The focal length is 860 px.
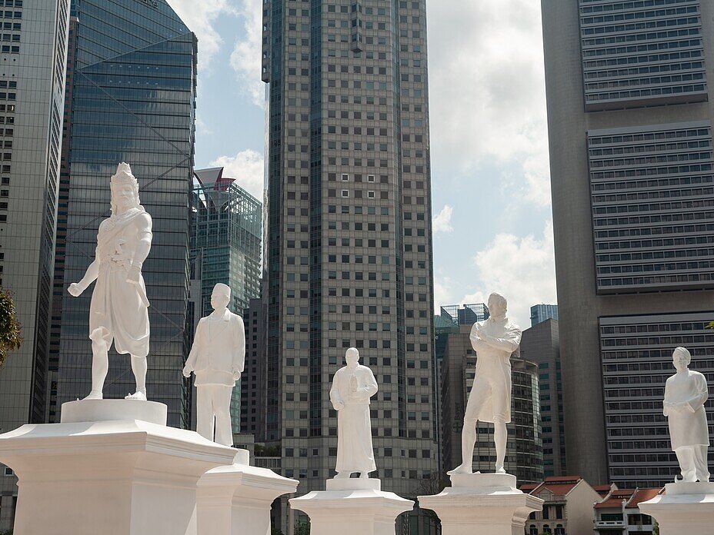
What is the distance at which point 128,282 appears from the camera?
368 inches

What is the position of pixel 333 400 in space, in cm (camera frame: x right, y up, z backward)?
(-44, -249, -1619)

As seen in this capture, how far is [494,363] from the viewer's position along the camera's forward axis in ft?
48.1

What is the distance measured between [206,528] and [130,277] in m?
4.98

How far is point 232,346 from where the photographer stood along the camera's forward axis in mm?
13579

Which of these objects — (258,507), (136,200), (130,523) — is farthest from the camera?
(258,507)

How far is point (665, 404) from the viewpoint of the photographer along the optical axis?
1552 centimetres

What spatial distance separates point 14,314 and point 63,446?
32.3 feet

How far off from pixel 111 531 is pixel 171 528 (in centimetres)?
76

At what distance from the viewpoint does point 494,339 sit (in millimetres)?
14581

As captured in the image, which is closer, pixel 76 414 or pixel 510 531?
pixel 76 414

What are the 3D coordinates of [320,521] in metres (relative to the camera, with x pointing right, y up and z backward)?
(-0.65, -4.53, -15.35)

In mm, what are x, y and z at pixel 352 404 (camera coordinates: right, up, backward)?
(-80, -2588, -16248)

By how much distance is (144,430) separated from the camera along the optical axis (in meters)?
7.93

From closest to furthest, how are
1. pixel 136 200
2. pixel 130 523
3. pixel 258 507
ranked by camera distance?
1. pixel 130 523
2. pixel 136 200
3. pixel 258 507

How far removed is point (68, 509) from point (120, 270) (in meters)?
2.59

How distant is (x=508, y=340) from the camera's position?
14587 millimetres

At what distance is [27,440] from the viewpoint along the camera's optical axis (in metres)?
8.00

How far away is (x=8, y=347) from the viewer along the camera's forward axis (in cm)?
1653

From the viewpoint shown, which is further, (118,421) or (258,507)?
(258,507)

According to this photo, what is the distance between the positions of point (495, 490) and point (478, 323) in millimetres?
2774

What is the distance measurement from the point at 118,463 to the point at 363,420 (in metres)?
8.75

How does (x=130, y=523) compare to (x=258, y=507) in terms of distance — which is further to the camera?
(x=258, y=507)
